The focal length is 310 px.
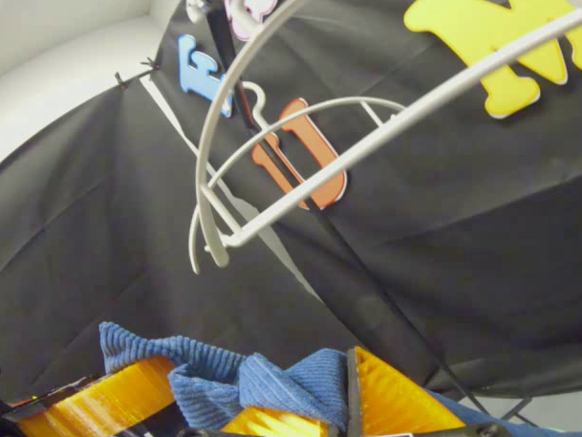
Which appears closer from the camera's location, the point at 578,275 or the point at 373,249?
the point at 578,275

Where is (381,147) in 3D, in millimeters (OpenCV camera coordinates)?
(195, -178, 632)

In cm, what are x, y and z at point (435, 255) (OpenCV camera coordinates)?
(35.8, 10.5, 69.6)

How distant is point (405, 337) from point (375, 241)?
0.452 meters

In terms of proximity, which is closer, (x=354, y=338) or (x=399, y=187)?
(x=399, y=187)

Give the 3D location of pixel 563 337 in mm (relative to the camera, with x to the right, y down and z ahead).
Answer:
(772, 389, 550)

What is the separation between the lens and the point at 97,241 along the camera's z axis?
0.859m

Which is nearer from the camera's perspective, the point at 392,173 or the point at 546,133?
the point at 546,133

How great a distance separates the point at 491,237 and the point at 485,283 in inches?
6.50

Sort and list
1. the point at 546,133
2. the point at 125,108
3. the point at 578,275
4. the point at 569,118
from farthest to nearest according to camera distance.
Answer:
the point at 125,108
the point at 578,275
the point at 546,133
the point at 569,118

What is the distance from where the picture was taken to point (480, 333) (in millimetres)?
736

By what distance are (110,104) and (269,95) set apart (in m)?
0.670

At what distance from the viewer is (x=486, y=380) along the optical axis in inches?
32.76

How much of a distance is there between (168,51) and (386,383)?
1.179 m

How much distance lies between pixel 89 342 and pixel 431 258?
49.49 inches

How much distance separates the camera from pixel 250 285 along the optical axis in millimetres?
966

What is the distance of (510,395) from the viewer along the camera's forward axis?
710mm

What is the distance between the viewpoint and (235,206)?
1.059 m

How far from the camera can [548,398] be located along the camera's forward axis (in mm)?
542

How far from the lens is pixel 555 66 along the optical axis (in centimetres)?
28.8

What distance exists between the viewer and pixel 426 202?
0.632 meters

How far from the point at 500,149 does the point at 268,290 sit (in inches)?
32.04

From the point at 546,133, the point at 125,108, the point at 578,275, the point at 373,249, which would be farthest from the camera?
the point at 125,108
